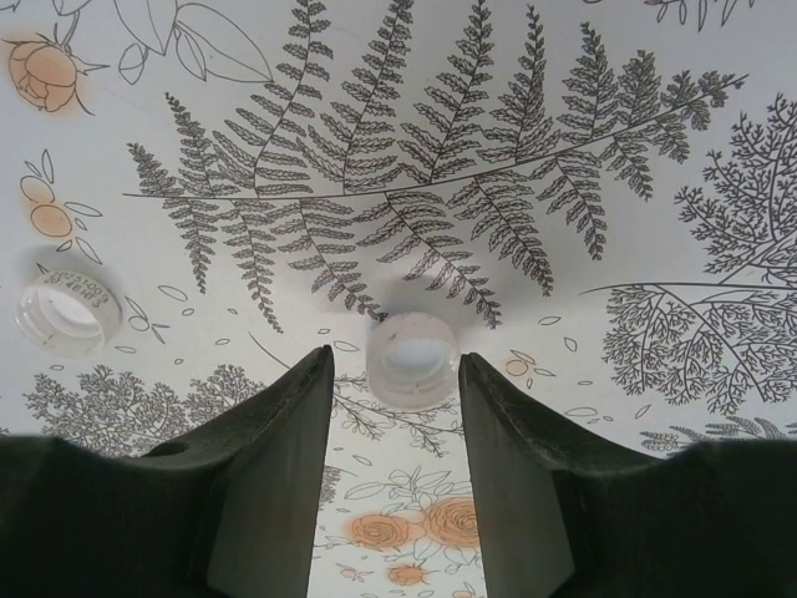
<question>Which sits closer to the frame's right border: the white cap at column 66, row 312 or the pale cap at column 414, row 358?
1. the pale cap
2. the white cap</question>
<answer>1. the pale cap</answer>
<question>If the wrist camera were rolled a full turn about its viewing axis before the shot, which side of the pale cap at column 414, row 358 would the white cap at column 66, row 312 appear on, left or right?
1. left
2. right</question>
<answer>1. left</answer>
